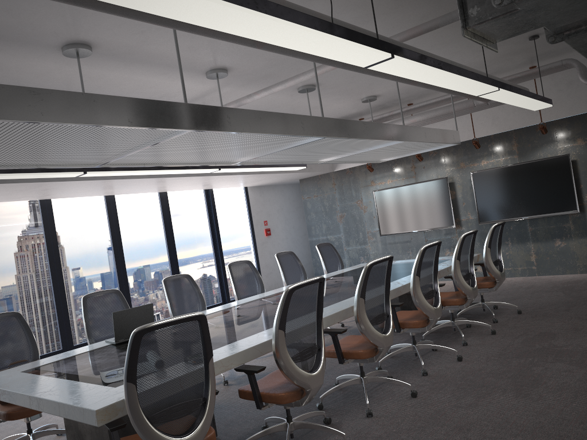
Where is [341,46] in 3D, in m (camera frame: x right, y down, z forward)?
(0.26, -0.95, 2.79)

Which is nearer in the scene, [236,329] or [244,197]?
[236,329]

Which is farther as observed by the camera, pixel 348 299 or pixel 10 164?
pixel 348 299

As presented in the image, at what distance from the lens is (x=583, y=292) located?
271 inches

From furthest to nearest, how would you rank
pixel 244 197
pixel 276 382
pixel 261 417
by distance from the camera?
pixel 244 197 → pixel 261 417 → pixel 276 382

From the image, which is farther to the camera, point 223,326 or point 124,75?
point 124,75

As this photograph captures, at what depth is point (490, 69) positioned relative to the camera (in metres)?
7.55

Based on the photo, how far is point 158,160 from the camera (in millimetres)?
4757

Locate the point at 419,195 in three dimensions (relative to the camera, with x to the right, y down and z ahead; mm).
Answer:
(2433, -469, 9785)

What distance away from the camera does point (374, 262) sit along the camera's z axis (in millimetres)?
3896

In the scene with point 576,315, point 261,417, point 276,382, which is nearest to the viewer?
point 276,382

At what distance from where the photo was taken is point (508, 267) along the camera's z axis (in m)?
8.97

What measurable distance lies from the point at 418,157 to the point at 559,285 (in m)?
3.13

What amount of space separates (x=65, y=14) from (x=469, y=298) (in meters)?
4.64

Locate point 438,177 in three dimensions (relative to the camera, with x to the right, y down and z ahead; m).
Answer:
(2.75, -0.81, 9.64)

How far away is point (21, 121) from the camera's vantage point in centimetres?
271

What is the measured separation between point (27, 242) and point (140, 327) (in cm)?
653

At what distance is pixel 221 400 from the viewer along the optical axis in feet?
15.7

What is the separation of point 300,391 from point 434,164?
7191 mm

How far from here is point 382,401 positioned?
4.10 meters

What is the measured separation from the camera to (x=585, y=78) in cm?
682

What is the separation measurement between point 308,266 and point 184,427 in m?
10.4

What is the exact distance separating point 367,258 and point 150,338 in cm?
859
